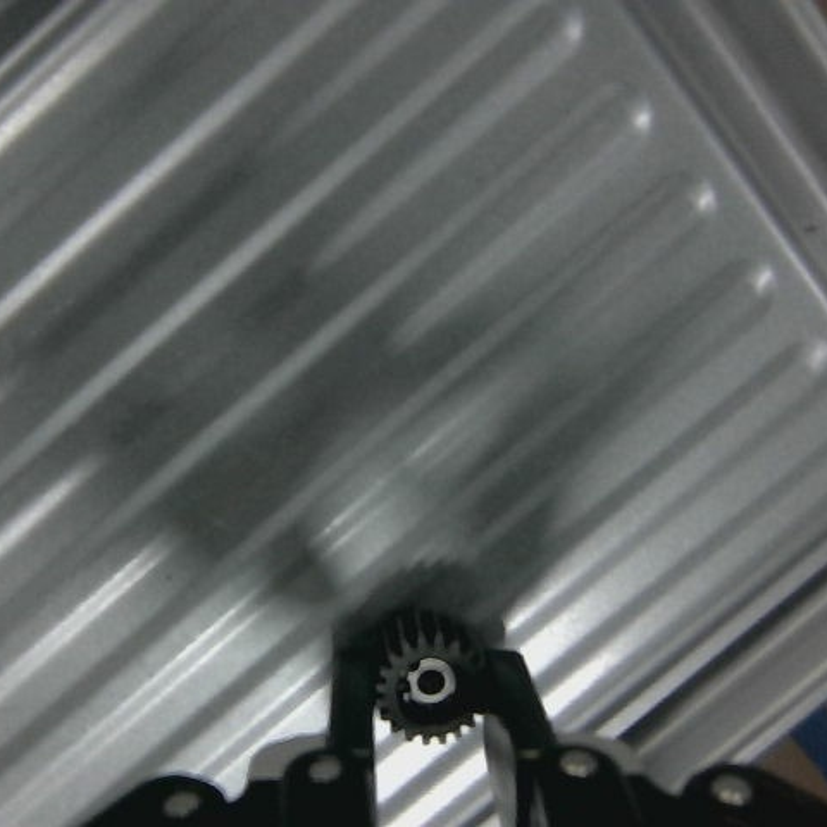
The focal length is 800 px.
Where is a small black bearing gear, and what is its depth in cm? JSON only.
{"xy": [431, 662], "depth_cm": 14.5}
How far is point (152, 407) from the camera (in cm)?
14.1
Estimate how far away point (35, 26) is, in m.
0.129
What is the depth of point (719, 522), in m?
0.154
